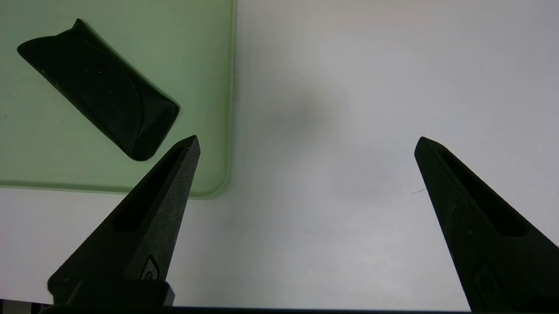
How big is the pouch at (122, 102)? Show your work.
Actual size ≈ 16.3 cm
Opposite edges: (48, 36), (163, 139)
Apparent size = √((163 − 48)² + (139 − 36)²) = 154 px
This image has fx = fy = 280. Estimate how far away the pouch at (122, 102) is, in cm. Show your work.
Distance = focal length × actual size / apparent size = 280 × 16.3 / 154 = 29.6 cm
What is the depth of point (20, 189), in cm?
34.5
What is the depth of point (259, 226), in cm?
30.7
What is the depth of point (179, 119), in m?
0.318
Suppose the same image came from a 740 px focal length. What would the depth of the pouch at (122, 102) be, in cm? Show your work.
Distance = focal length × actual size / apparent size = 740 × 16.3 / 154 = 78.3 cm
